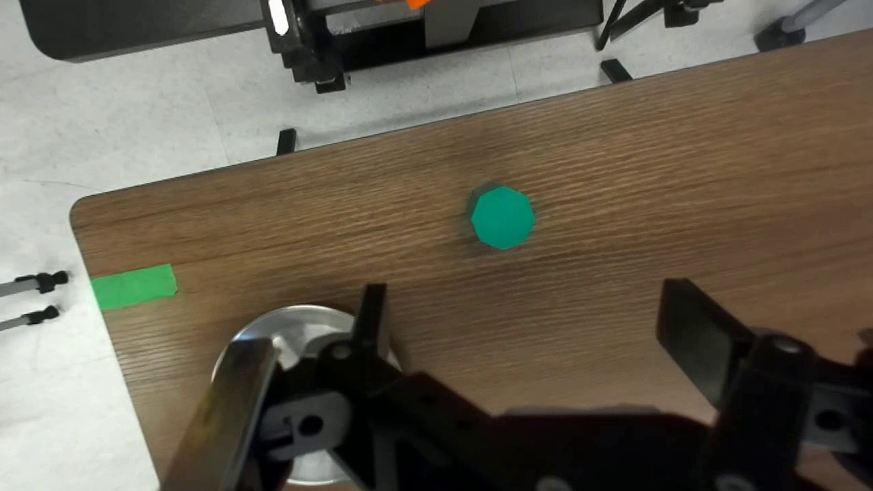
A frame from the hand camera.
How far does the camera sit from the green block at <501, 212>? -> 32.2 cm.
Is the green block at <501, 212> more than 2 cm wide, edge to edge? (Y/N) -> Y.
